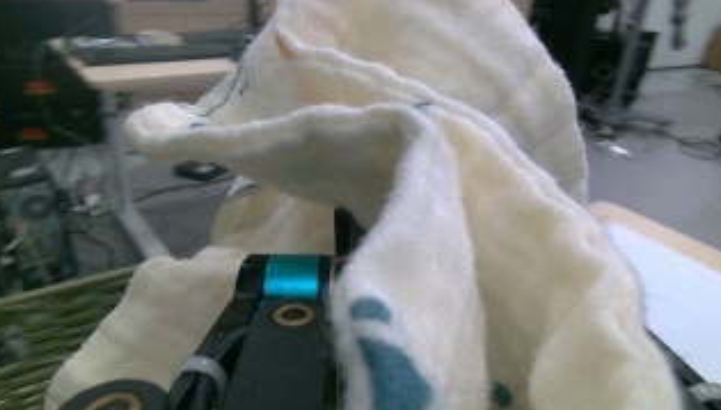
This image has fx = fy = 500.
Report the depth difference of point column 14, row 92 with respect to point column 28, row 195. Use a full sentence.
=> The front-to-back separation from point column 28, row 195 back to point column 14, row 92 is 0.82m.
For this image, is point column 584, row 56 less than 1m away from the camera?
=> no
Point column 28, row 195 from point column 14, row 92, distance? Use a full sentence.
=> Point column 28, row 195 and point column 14, row 92 are 1.13m apart.
